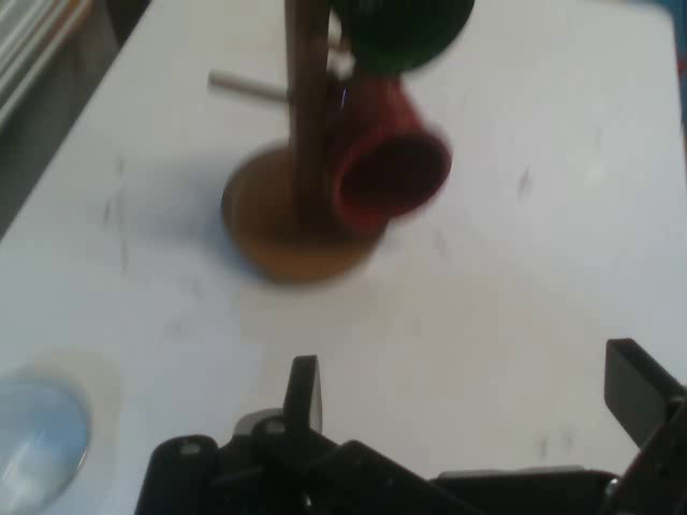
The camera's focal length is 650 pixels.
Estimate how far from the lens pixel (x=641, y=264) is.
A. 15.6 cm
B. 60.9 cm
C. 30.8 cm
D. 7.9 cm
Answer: B. 60.9 cm
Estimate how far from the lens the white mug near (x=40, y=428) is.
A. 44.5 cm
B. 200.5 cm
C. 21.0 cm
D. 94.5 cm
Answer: A. 44.5 cm
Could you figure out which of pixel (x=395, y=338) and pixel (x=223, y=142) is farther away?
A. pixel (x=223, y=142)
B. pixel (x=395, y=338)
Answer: A. pixel (x=223, y=142)
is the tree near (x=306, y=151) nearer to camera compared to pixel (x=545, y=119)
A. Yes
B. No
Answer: A. Yes
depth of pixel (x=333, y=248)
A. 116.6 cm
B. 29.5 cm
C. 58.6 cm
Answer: C. 58.6 cm
